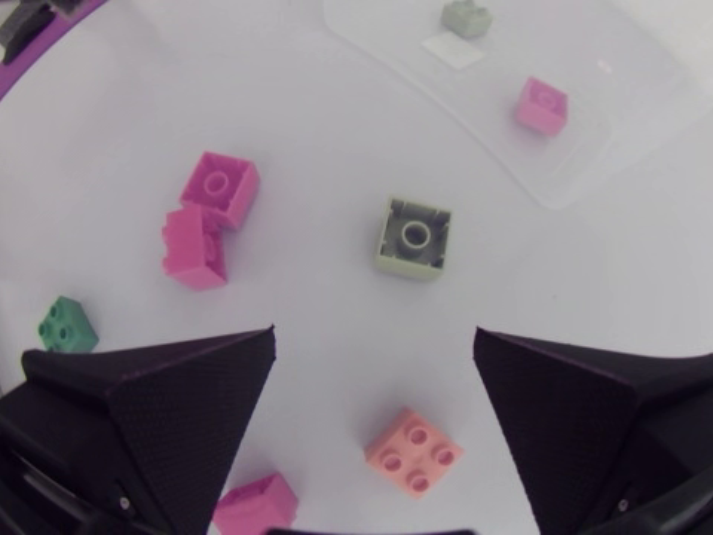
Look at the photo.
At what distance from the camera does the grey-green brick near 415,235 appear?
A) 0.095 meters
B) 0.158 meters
B) 0.158 meters

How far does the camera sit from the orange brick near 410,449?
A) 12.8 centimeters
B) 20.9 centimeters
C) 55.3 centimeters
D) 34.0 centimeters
A) 12.8 centimeters

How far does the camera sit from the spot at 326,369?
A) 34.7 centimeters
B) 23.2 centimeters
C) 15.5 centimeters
C) 15.5 centimeters

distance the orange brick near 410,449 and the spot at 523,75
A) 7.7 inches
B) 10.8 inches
B) 10.8 inches

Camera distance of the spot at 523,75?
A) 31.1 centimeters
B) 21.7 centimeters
B) 21.7 centimeters

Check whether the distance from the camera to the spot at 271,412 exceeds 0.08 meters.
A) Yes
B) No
A) Yes

